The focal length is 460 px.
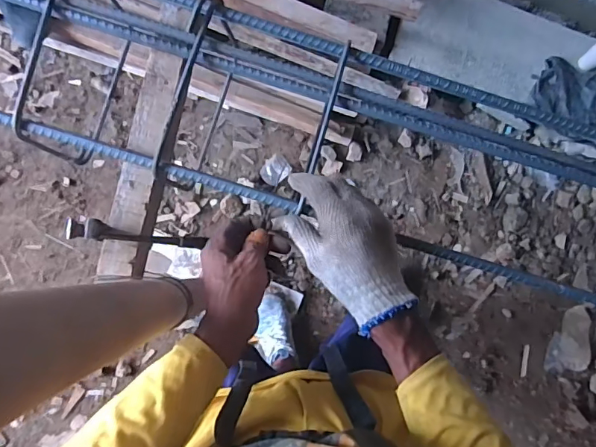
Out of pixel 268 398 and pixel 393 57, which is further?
pixel 393 57

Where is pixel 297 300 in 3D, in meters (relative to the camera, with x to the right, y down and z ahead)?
(0.001, 0.259, 1.566)

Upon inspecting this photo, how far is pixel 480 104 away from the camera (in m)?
1.620

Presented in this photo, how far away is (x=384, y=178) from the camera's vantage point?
1.620 metres

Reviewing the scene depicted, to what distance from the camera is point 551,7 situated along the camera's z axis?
1.740 meters

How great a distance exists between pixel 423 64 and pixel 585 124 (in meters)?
0.657

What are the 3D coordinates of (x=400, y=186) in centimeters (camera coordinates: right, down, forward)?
(36.9, -13.4, 163.0)

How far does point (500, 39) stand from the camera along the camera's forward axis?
166.7 centimetres

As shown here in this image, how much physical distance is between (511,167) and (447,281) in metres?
0.512

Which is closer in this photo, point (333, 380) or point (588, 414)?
point (333, 380)

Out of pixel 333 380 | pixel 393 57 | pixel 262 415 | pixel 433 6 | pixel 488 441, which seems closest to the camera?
pixel 488 441

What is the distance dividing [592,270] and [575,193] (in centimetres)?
31.8

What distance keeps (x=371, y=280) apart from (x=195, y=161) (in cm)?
128.3

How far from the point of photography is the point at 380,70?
1545 millimetres

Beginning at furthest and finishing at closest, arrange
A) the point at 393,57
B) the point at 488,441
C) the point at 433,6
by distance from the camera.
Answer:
the point at 433,6 → the point at 393,57 → the point at 488,441

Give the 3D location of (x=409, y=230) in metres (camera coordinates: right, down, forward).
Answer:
(0.399, 0.026, 1.608)

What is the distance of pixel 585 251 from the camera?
168.1cm

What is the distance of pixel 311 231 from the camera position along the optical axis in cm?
48.2

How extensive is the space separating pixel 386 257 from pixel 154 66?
33.7 centimetres

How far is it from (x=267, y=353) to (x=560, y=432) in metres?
1.113

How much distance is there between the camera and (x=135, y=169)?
536mm

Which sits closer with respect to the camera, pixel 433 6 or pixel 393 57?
pixel 393 57

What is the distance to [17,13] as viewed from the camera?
156.0 centimetres
